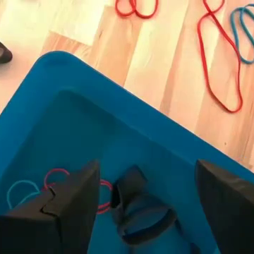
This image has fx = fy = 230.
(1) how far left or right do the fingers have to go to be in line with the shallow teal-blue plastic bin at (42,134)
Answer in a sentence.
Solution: The left/right gap between the gripper fingers and the shallow teal-blue plastic bin at (42,134) measures 9.2 cm left.
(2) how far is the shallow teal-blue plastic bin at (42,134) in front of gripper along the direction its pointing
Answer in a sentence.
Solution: The approach-axis offset between the TCP and the shallow teal-blue plastic bin at (42,134) is 10.4 cm.
